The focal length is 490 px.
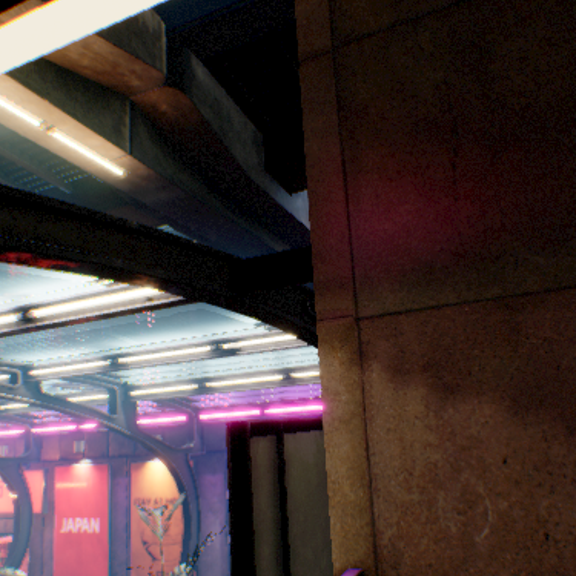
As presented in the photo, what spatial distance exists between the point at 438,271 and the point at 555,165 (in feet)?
2.24

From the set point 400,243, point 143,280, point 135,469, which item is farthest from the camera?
point 135,469

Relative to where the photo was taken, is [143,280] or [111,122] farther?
[111,122]

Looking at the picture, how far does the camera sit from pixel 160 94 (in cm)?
1327

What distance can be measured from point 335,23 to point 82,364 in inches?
348

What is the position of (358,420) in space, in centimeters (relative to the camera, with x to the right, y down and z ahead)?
(35, 65, 230)

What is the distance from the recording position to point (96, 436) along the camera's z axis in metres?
18.3

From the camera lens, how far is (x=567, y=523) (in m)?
1.83

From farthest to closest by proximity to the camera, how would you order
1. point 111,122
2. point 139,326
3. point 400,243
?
point 139,326
point 111,122
point 400,243

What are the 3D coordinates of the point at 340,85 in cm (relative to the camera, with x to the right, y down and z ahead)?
(30, -108, 278)

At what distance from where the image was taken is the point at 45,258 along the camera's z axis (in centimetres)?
282

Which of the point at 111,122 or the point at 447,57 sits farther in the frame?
the point at 111,122

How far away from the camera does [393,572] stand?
2071 mm

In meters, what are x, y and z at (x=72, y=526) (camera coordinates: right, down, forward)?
(-7.80, 8.76, 17.75)

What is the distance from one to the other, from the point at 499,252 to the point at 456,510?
1.17 m

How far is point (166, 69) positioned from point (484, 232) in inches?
479

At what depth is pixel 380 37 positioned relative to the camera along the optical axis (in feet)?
8.97

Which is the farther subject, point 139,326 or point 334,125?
point 139,326

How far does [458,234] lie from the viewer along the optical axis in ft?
7.56

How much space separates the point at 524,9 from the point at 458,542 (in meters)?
2.49

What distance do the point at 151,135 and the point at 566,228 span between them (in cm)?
1334

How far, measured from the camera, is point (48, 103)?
11049mm

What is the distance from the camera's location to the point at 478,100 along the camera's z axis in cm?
242
